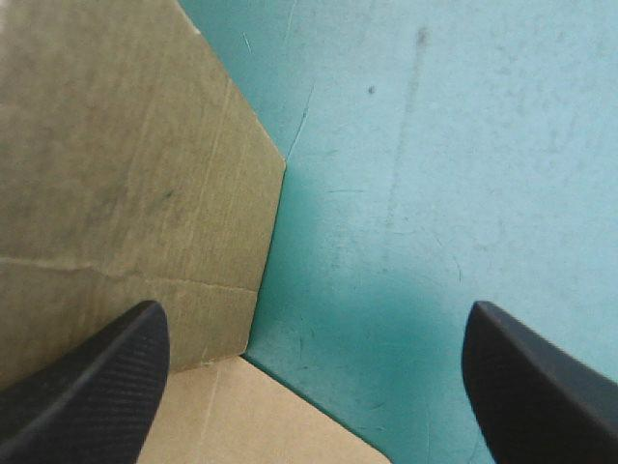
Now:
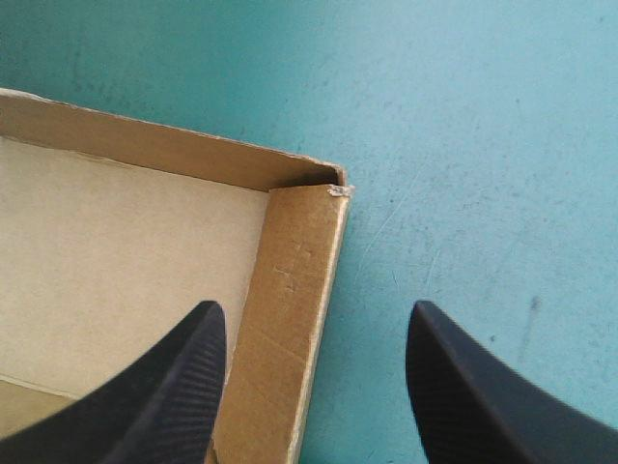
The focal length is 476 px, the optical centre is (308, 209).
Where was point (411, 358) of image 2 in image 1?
on the gripper
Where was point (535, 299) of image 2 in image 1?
[422, 31]
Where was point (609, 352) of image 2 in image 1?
[525, 78]
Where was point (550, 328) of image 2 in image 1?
[445, 62]
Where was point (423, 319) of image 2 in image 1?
on the gripper
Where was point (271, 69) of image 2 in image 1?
out of view
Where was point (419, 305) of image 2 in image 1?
on the gripper
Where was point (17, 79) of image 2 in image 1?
out of view
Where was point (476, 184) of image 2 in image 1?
out of view
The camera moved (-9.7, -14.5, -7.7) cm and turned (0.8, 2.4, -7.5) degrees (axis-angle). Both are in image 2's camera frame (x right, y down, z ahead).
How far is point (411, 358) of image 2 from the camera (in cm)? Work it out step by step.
Match in image 1: it moves with the camera, so can't triangulate
Depth ≈ 11.4 cm
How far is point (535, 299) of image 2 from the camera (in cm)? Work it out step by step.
Match in image 1: (422, 31)
Lens distortion: small
Corrected for the turn = (422, 31) rotated by (-0.8, -2.4, 7.5) degrees = (422, 55)
Shift in y = 55 - 299 = -244 px
Pixels from centre = 55 - 209 = -154 px
Depth = (focal length * move down - pixels from centre * move ahead) / shift = (476 * (-14.5) - (-154) * (-7.7)) / (-244) = (-6902 - 1185.8) / (-244) = -8087.8 / (-244) = 33.1 cm
